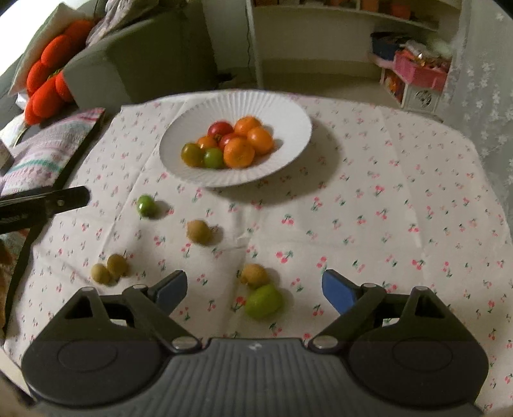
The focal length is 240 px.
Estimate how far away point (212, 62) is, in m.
1.014
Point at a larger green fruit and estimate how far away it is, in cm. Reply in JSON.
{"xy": [264, 301], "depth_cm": 20.1}
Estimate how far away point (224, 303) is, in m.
0.222
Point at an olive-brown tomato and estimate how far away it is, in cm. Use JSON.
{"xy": [191, 155], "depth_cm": 28.0}
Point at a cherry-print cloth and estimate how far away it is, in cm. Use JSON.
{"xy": [385, 208], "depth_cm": 25.7}
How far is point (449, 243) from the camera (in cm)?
21.5
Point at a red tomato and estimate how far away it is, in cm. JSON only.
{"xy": [220, 129], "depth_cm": 31.5}
